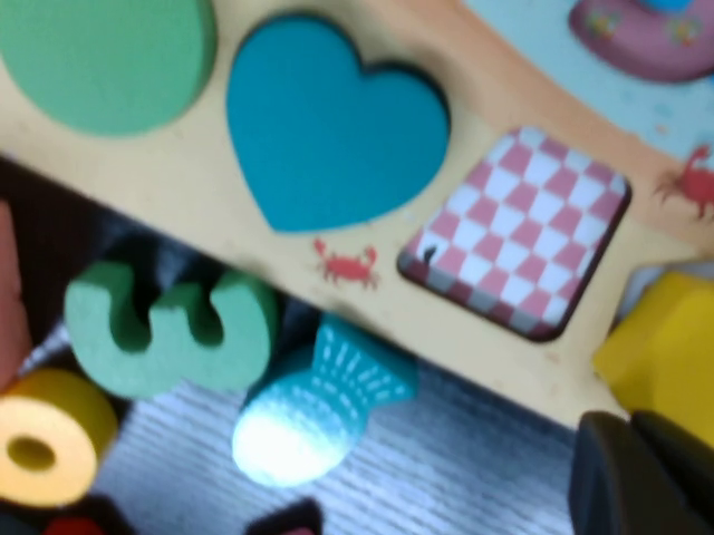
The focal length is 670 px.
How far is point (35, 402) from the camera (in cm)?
13.7
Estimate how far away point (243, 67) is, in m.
0.11
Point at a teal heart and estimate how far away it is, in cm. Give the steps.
Position in the image: (338, 142)
Edge pixels: (233, 143), (436, 88)
Size in pixels = √((436 - 233)² + (143 - 88)²) = 210 px
Real size ≈ 3.4 cm
Depth = focal length · real size / size in pixels = 670 · 3.4 / 210 = 10.8 cm
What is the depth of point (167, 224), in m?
0.12
